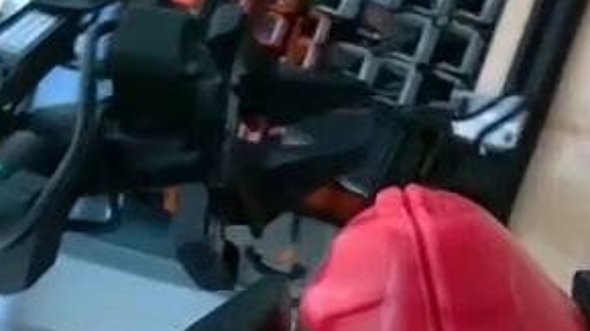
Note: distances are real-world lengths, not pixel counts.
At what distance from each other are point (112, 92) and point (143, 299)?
457.5cm

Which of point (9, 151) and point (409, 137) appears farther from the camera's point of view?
point (409, 137)

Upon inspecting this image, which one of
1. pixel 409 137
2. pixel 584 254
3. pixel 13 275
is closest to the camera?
pixel 13 275

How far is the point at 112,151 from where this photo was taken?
0.37 m

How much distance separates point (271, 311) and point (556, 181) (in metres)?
0.51

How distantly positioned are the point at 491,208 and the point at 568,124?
0.346 feet

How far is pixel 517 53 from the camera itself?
2.140 feet

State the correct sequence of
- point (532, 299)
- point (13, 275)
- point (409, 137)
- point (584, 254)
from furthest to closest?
point (409, 137) > point (584, 254) > point (13, 275) > point (532, 299)

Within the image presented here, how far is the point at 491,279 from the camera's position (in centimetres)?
8.0

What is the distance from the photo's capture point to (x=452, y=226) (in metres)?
0.08

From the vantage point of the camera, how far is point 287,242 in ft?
9.34

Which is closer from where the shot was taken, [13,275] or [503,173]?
[13,275]

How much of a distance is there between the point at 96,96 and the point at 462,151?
13.98 inches

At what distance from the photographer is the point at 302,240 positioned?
2849 mm

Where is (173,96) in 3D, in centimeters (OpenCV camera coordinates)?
(-6.3, -3.6, 35.9)

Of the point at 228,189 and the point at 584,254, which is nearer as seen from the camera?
the point at 228,189

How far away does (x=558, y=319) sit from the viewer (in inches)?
3.22

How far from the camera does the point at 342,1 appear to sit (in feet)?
7.20

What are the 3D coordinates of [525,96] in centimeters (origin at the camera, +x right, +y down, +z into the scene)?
(21.8, -6.5, 60.0)

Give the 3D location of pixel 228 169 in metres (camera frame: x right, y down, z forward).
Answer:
(-0.032, 0.002, 0.340)

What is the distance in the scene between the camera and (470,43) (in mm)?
2229

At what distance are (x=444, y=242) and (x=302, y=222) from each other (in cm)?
276.1
